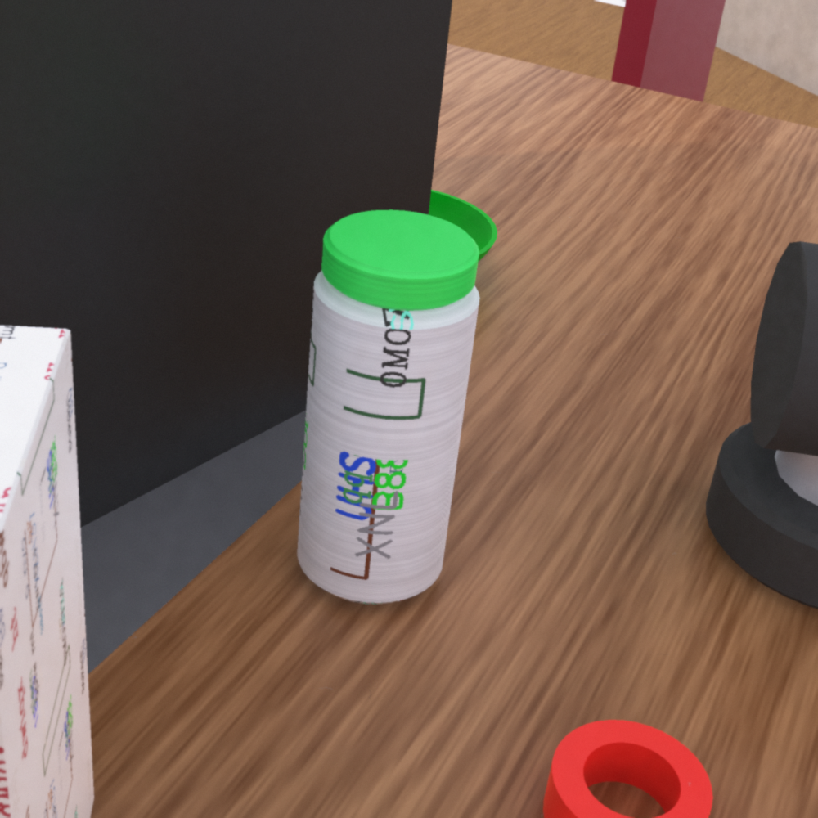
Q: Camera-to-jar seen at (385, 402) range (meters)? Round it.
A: 0.45 meters.
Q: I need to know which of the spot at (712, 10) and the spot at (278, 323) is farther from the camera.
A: The spot at (712, 10).
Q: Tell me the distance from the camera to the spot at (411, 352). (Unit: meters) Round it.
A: 0.44 meters.
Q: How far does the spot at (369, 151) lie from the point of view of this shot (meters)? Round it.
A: 0.58 meters.
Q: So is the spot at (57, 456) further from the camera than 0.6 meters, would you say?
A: No.
